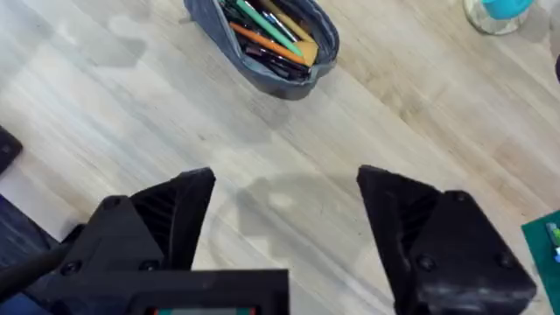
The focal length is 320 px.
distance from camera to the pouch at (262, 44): 42.3 centimetres.
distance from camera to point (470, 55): 48.0 centimetres.
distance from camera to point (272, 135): 46.4 centimetres.
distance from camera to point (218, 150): 46.0 centimetres.
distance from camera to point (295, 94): 46.7 centimetres.
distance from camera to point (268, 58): 43.1 centimetres.
